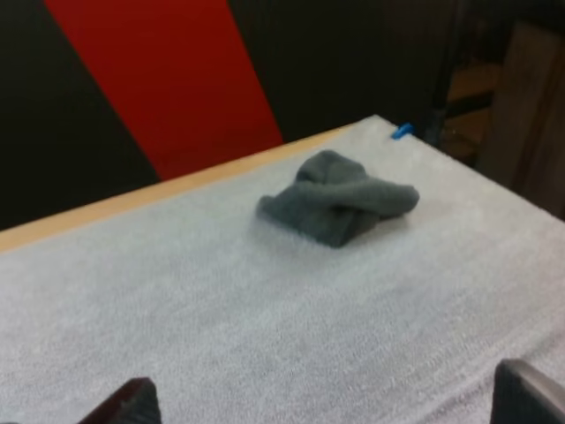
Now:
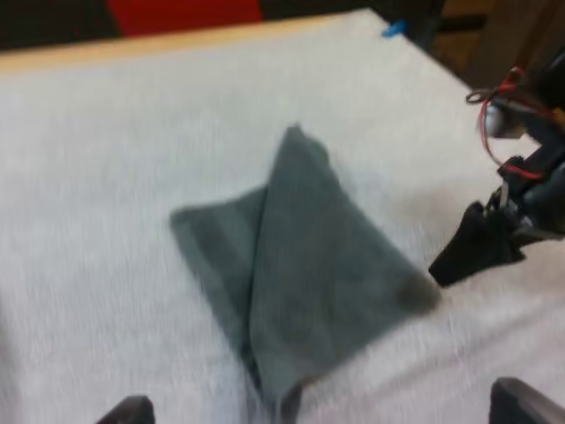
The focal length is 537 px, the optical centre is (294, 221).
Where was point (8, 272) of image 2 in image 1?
out of view
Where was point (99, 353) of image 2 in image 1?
out of view
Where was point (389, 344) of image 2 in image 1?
out of view
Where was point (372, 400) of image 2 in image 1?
out of view
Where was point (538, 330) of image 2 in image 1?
out of view
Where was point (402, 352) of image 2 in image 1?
out of view
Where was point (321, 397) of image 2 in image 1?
out of view
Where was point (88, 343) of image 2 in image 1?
out of view
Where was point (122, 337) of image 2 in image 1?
out of view
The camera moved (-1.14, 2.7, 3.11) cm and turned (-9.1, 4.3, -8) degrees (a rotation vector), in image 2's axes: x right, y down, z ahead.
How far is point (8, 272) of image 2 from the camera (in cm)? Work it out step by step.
In image 1: out of view, so can't triangulate
Estimated depth ≈ 42.4 cm
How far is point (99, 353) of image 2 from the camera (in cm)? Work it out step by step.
In image 1: out of view, so can't triangulate
Estimated depth ≈ 39.5 cm
